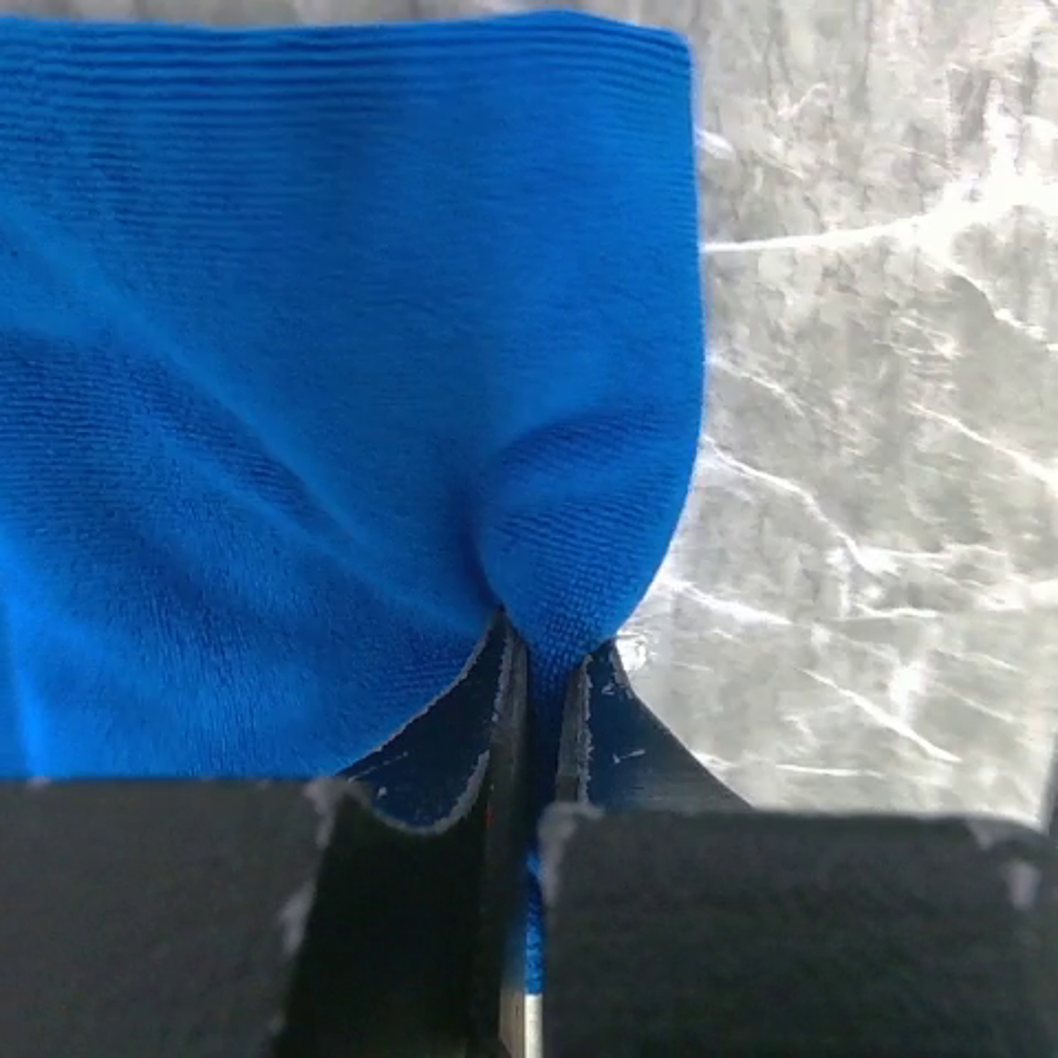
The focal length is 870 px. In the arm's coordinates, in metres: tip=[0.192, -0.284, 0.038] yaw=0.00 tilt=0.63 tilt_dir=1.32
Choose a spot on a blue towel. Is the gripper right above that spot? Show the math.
Blue towel: at (298, 331)
Spot straight below the gripper: (545, 589)
Offset right in the picture ≈ -0.042 m
Offset up in the picture ≈ 0.051 m
Picture right, in the arm's axes = (cos(yaw), sin(yaw)) = (cos(0.00), sin(0.00)) = (1.000, 0.000)
Picture up, in the arm's axes = (-sin(yaw), cos(yaw)) = (0.000, 1.000)
Move = offset right * picture right + offset up * picture up = -0.042 * (1.000, 0.000) + 0.051 * (0.000, 1.000) = (-0.042, 0.051) m
Goal = tip + move = (0.192, -0.284) + (-0.042, 0.051) = (0.150, -0.233) m
Length of the move = sqrt((-0.042)^2 + 0.051^2) = 0.066 m
Lined up (within 0.02 m)? 0.066 >= 0.02, so no
